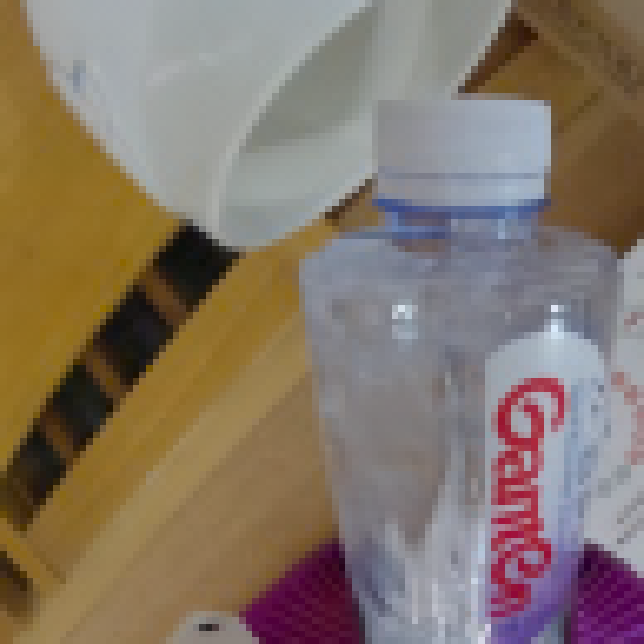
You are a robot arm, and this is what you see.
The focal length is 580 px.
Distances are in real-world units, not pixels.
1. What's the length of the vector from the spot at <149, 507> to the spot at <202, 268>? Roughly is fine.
17 cm.
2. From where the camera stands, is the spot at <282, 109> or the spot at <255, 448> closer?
The spot at <282, 109>.
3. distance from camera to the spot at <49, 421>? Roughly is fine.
44 cm.
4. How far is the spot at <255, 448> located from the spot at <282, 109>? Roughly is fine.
27 cm.
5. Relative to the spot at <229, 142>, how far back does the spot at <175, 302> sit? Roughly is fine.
31 cm.
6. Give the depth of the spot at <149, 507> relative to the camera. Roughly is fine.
39 cm.
